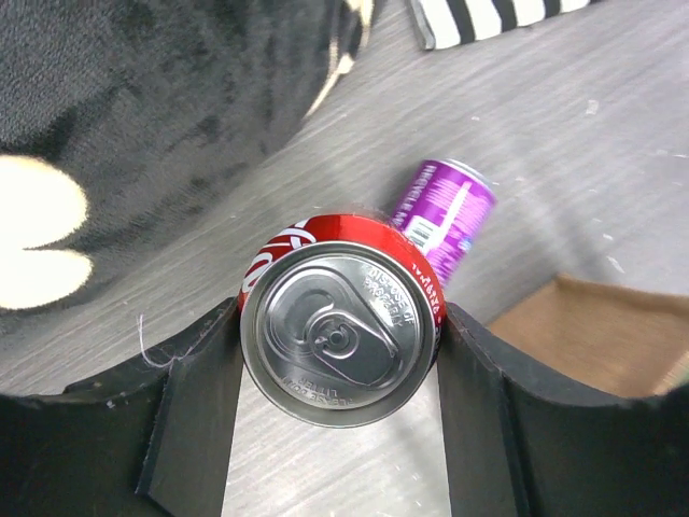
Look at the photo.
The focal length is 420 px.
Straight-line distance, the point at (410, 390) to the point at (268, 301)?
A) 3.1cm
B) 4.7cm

B)

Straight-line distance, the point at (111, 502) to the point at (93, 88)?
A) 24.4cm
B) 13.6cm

B)

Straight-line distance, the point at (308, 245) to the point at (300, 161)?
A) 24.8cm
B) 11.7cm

A)

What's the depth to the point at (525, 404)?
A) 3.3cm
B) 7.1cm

B)

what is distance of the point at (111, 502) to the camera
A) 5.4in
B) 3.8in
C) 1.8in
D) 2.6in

D)

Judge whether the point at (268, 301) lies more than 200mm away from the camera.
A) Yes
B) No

B)

